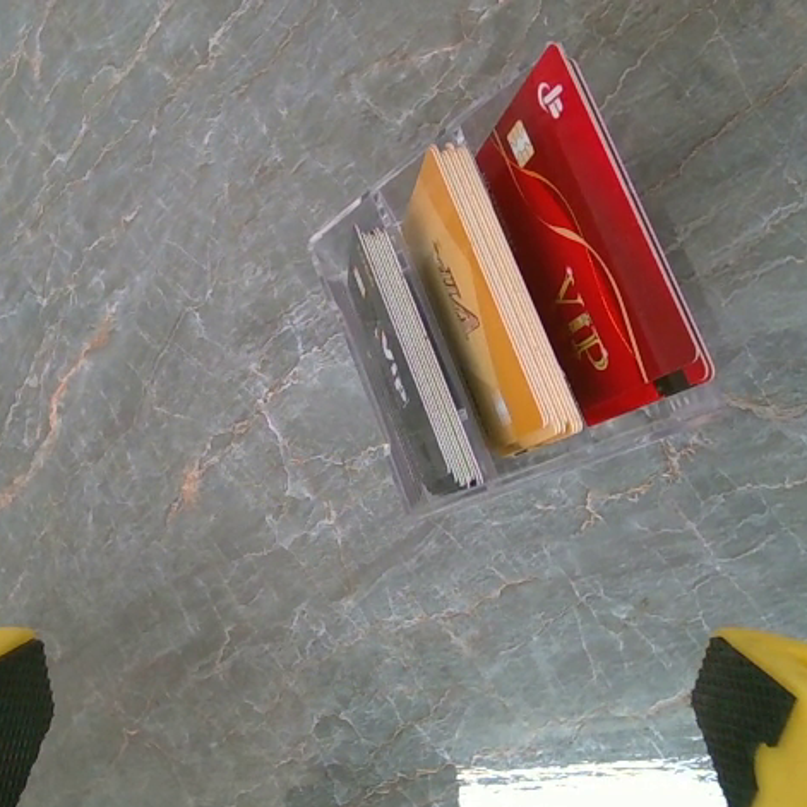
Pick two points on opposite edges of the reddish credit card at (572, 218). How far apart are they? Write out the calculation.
True size ≈ 8.9 cm
Edges: (517, 94), (652, 400)
Apparent size = √((652 - 517)² + (400 - 94)²) = 334 px
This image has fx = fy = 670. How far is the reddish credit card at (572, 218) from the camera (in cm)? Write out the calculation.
Distance from the camera = focal length × true size / apparent size = 670 × 8.9 / 334 = 17.9 cm
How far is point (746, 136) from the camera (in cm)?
20.1
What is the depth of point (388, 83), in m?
0.263
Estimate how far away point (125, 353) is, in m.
0.350
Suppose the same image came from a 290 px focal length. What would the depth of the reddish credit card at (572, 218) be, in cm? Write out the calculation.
Distance from the camera = focal length × true size / apparent size = 290 × 8.9 / 334 = 7.7 cm
